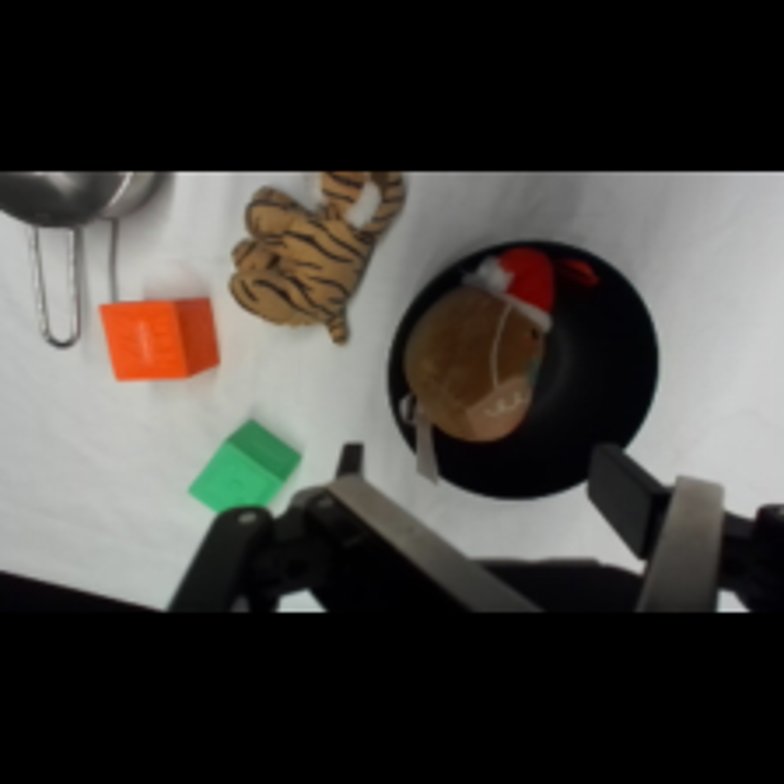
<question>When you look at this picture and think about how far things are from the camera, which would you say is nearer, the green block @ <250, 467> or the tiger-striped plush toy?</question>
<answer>The tiger-striped plush toy</answer>
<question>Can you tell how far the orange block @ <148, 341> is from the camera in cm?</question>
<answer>Approximately 29.7 centimeters</answer>
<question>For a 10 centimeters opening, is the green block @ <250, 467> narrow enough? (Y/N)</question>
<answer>Y</answer>
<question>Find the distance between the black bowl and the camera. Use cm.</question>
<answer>Approximately 31.5 centimeters</answer>
